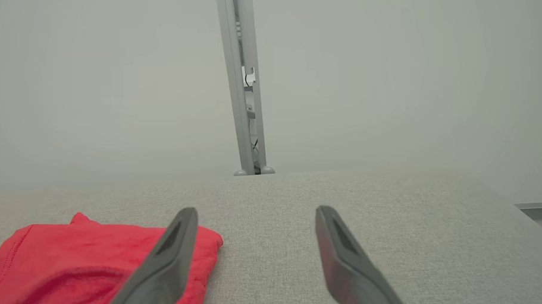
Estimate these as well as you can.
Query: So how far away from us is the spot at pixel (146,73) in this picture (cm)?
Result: 71.5
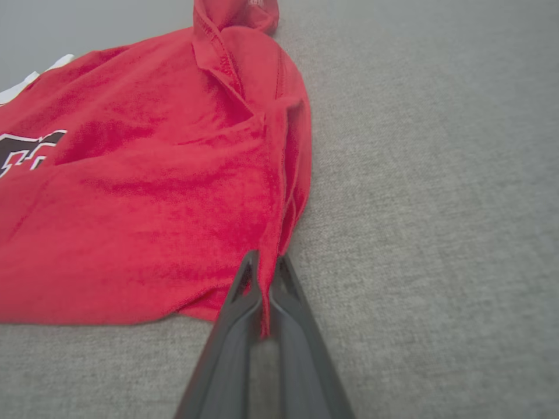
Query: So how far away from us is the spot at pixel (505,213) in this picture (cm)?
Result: 9.2
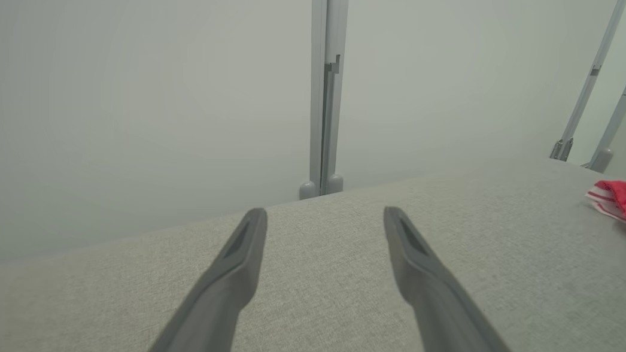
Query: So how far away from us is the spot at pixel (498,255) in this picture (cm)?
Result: 25.6
